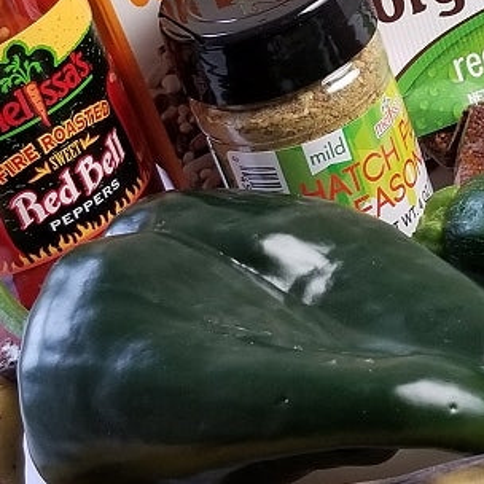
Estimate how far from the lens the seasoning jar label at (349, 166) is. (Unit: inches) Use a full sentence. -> The seasoning jar label at (349, 166) lies at roughly 20.0 in from the camera.
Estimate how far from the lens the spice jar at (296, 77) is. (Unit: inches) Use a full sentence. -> The spice jar at (296, 77) lies at roughly 19.0 in from the camera.
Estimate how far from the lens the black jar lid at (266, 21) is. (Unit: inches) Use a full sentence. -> The black jar lid at (266, 21) lies at roughly 18.7 in from the camera.
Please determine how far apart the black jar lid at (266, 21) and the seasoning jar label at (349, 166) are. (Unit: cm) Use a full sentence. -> Going straight from the black jar lid at (266, 21) to the seasoning jar label at (349, 166) covers 5.5 cm.
